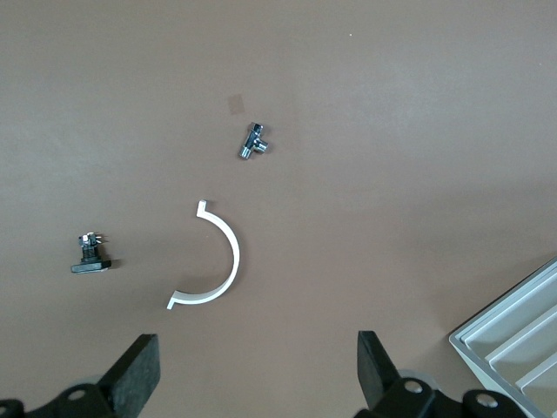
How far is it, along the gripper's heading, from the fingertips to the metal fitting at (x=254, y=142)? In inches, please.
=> Approximately 15.5 inches.
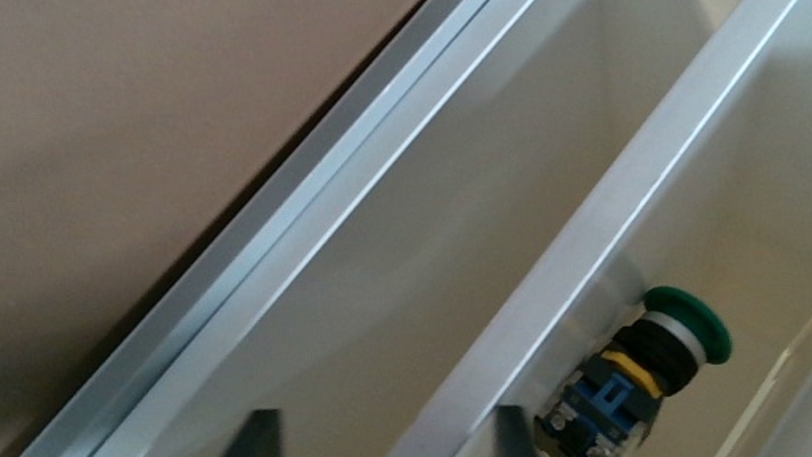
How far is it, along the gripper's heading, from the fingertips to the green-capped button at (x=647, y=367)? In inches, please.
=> Approximately 2.6 inches.
